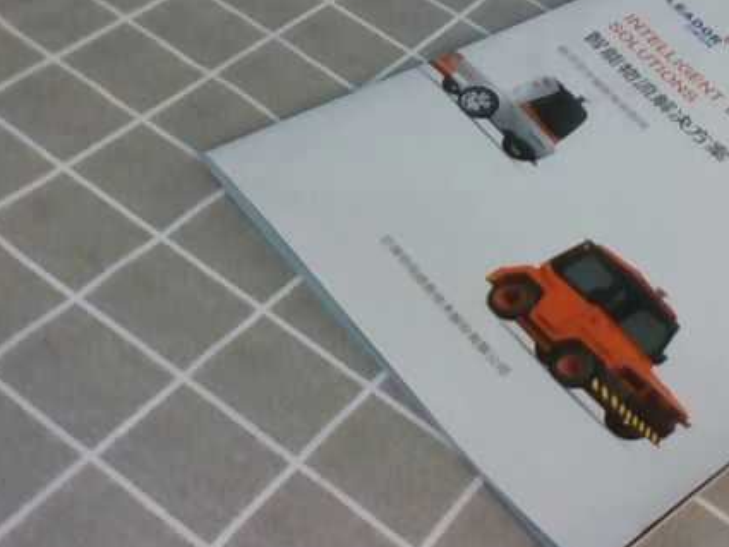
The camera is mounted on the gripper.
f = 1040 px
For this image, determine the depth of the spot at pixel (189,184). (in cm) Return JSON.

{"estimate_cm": 39.5}

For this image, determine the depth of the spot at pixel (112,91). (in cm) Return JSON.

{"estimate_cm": 42.1}

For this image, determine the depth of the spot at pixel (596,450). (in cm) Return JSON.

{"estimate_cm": 33.9}

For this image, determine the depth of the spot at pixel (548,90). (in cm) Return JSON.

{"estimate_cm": 45.5}

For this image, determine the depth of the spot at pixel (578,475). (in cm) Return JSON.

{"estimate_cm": 33.2}

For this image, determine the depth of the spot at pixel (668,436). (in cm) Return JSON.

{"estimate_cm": 34.7}

